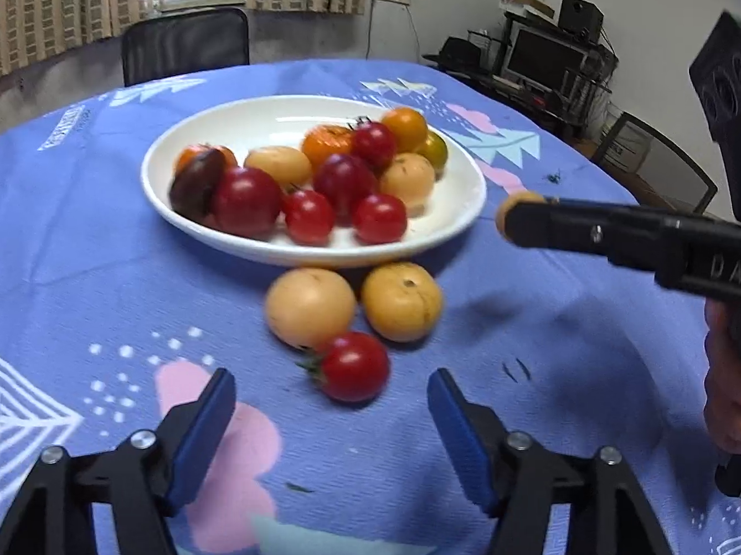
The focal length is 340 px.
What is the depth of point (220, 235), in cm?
15.3
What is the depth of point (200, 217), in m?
0.17
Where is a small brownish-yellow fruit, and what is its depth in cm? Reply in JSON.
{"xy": [502, 217], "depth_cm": 12.8}
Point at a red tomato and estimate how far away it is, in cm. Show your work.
Position in the image: (353, 366)
Endpoints: (350, 403), (357, 331)
Span in pixels = sqrt((357 - 350)**2 + (403 - 331)**2) = 72 px
True span ~ 3.0 cm
Depth = focal length * true span / span in pixels = 340 * 3.0 / 72 = 14.2 cm
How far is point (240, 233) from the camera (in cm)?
18.3
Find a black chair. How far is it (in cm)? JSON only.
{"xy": [184, 52], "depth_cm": 83.7}
